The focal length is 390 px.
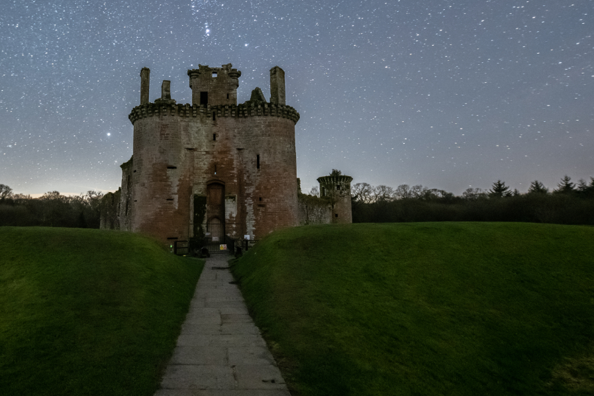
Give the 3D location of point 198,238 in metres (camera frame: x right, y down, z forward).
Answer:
(-7.45, 2.94, 28.17)

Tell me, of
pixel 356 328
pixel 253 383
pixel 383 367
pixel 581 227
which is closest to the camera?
pixel 253 383

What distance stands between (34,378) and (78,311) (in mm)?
3327

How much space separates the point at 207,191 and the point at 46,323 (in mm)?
24572

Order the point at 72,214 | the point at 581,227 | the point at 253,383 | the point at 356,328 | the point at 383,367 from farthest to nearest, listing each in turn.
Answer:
the point at 72,214 → the point at 581,227 → the point at 356,328 → the point at 383,367 → the point at 253,383

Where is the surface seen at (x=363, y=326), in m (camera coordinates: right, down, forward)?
(1.63, 3.40, 11.31)

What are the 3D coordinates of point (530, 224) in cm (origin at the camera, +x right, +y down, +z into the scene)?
(1099, 117, 2161)

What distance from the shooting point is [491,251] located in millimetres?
17826

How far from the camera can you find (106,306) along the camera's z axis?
10.8 m

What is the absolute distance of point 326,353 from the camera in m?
9.31

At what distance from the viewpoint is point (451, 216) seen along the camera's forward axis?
7753cm

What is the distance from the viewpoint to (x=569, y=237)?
781 inches

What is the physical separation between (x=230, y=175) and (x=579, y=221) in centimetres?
4590

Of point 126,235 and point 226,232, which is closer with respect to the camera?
point 126,235

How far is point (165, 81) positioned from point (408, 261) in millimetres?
26653

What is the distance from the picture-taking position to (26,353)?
7778mm

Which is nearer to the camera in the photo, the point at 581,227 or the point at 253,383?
the point at 253,383

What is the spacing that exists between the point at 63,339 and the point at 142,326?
2.04 m

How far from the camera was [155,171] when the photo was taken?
101 ft

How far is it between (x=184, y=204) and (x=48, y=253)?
17.9m

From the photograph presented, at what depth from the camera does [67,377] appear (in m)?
7.03

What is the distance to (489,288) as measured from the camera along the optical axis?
15.2 m
